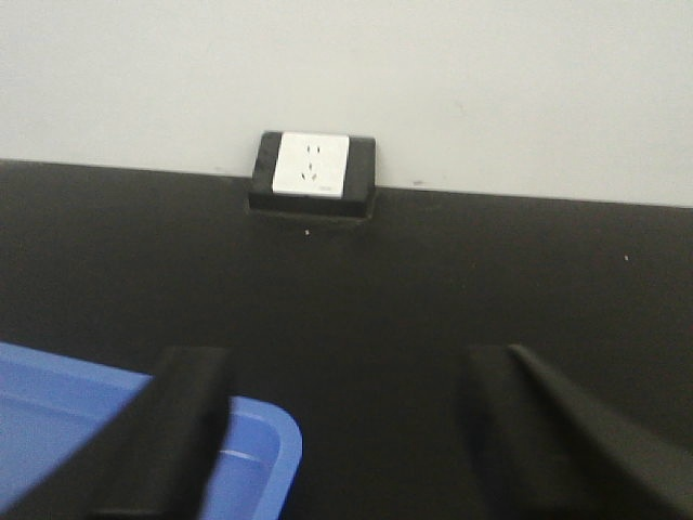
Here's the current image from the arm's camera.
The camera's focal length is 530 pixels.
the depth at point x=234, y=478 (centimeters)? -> About 35.4 cm from the camera.
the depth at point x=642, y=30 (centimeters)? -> About 59.0 cm from the camera.
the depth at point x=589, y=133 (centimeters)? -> About 65.1 cm from the camera.
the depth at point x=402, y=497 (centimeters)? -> About 34.6 cm from the camera.
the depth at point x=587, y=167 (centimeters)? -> About 67.1 cm from the camera.
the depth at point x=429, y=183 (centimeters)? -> About 70.9 cm from the camera.
